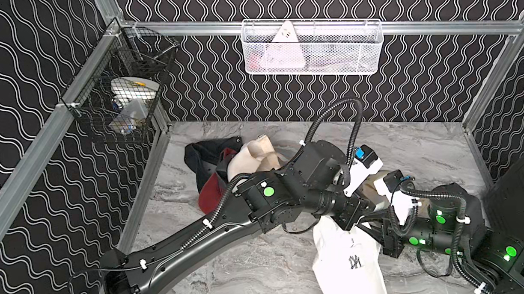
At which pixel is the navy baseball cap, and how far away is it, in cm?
(206, 155), 99.6 cm
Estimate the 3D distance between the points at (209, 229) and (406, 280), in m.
0.640
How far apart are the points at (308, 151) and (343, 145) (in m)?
0.701
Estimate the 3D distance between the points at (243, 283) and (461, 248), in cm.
57.4
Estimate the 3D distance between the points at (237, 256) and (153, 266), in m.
0.508
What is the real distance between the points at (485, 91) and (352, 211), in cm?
85.4
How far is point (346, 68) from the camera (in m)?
0.922
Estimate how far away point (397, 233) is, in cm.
51.8
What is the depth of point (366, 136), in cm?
120.1
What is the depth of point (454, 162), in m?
1.127
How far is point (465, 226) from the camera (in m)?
0.470
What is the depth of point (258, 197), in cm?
46.3
